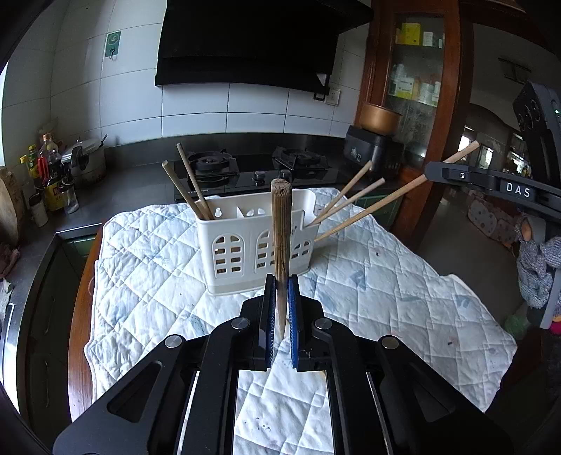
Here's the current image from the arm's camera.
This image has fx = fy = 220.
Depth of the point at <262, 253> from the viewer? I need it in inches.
12.4 in.

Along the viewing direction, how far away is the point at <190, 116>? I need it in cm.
87.1 cm from the camera.

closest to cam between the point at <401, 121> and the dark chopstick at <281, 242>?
The dark chopstick at <281, 242>, by the look of it.

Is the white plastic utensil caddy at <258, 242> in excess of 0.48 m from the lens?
no

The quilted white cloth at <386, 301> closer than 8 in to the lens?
no

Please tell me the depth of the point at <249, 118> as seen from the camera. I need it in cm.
Close to 101.0 cm.

